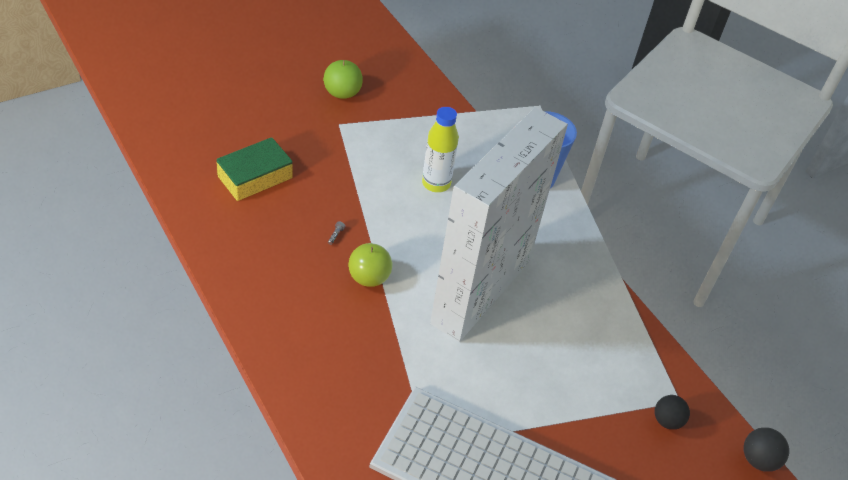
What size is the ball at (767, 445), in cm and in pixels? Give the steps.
Physical span ~ 5.5 cm
Opposite edges: (756, 468), (776, 430)
Apparent span = sqrt((776 - 756)**2 + (468 - 430)**2) = 43 px
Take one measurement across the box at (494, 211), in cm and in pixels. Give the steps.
Physical span ~ 32.2 cm
Opposite edges: (458, 341), (520, 121)
Apparent span = sqrt((520 - 458)**2 + (341 - 121)**2) = 229 px
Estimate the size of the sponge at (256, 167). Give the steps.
Physical span ~ 10.8 cm
Opposite edges: (222, 181), (287, 155)
Apparent span = sqrt((287 - 222)**2 + (181 - 155)**2) = 70 px
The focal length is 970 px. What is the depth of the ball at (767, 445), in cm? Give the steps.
Distance = focal length * physical span / apparent span = 970 * 5.5 / 43 = 124.1 cm
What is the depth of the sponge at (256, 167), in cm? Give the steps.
Distance = focal length * physical span / apparent span = 970 * 10.8 / 70 = 149.7 cm
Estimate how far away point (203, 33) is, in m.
1.758
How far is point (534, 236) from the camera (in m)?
1.418
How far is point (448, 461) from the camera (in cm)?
122.1
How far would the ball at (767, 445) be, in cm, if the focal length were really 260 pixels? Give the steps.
Distance = focal length * physical span / apparent span = 260 * 5.5 / 43 = 33.3 cm
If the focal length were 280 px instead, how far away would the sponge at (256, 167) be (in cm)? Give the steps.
Distance = focal length * physical span / apparent span = 280 * 10.8 / 70 = 43.2 cm
